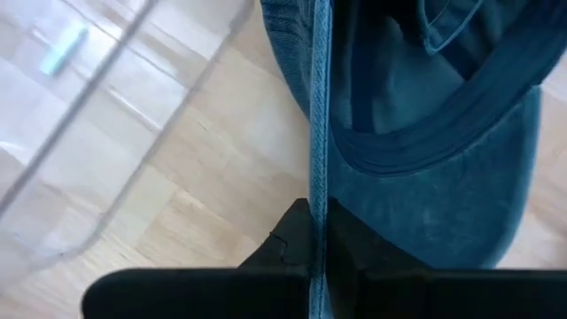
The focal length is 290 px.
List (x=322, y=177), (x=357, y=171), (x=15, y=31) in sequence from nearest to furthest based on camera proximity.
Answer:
(x=322, y=177), (x=357, y=171), (x=15, y=31)

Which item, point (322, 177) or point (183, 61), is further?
point (183, 61)

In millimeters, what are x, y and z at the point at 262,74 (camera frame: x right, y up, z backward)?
(-14, 55, -184)

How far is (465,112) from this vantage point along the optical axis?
0.174m

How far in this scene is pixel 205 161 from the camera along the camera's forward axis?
0.588 feet

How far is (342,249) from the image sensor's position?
0.233 feet

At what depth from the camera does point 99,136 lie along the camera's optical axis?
18.3cm

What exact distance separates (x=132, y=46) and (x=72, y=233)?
12.6cm

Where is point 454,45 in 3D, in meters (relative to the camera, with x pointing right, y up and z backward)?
(0.106, 0.072, -0.177)

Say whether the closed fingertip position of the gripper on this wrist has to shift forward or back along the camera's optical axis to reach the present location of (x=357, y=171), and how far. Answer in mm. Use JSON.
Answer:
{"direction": "forward", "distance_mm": 59}

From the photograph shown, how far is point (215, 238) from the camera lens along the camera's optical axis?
17.4cm

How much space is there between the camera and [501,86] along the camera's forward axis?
0.175 meters

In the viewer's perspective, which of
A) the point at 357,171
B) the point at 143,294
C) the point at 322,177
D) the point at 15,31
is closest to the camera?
the point at 143,294

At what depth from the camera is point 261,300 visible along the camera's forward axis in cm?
3.5

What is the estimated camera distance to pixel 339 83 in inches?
6.52

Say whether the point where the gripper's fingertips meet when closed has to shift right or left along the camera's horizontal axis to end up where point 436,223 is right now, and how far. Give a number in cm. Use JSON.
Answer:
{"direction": "right", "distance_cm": 7.9}

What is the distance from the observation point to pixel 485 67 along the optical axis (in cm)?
17.7

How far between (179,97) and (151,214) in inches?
3.02

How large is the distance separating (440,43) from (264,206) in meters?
0.148

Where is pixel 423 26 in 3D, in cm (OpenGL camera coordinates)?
(8.5, 8.2, -17.3)

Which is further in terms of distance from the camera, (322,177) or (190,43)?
(190,43)

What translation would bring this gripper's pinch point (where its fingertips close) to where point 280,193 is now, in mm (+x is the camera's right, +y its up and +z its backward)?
(-13, -2, -67)

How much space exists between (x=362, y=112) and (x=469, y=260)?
0.356ft

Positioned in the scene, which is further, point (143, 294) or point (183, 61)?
point (183, 61)

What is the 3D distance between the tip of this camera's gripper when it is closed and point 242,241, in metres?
0.080

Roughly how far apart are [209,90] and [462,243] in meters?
0.181

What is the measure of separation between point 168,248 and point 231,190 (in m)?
0.052
